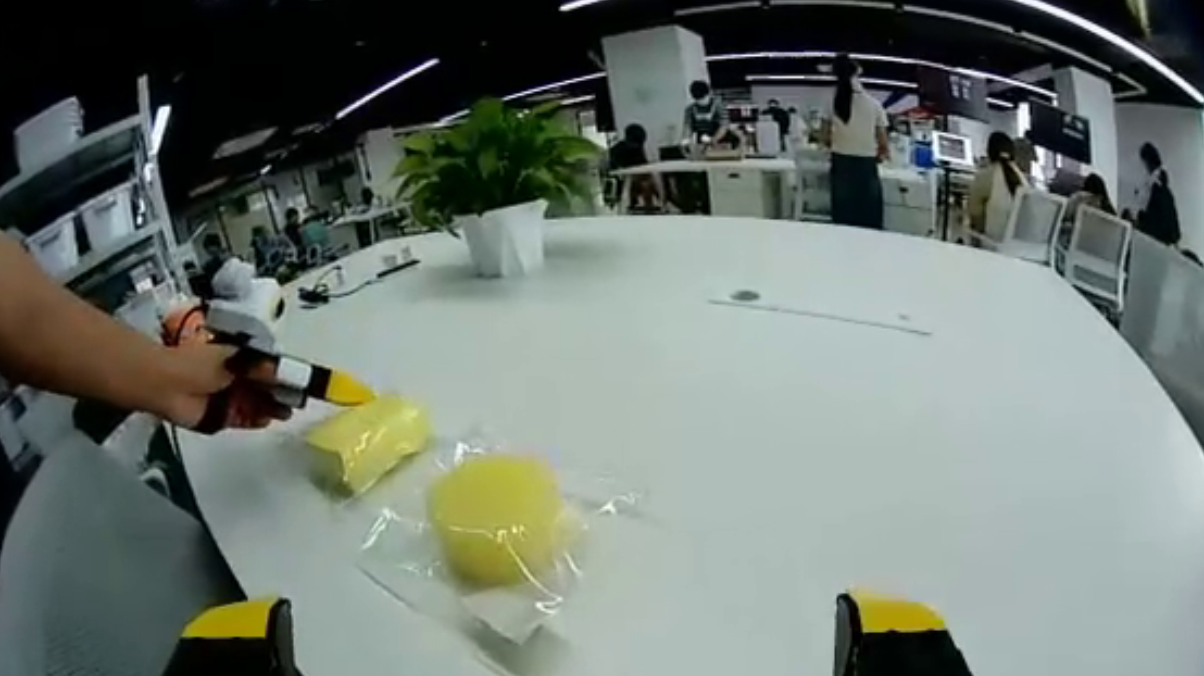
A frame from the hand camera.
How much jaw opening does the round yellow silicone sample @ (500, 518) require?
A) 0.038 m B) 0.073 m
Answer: B
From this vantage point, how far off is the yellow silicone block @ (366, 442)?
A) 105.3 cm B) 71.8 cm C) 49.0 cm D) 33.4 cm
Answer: D
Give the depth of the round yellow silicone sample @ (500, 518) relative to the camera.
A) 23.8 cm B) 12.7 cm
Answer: A
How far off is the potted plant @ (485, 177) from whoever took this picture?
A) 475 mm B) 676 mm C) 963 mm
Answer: B
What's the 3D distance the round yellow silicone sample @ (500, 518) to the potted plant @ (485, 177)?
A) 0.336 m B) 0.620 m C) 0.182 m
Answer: B
